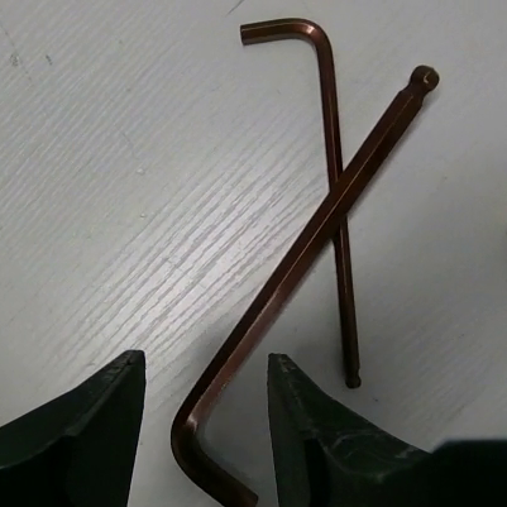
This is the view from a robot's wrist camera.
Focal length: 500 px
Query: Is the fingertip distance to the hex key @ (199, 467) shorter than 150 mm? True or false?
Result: True
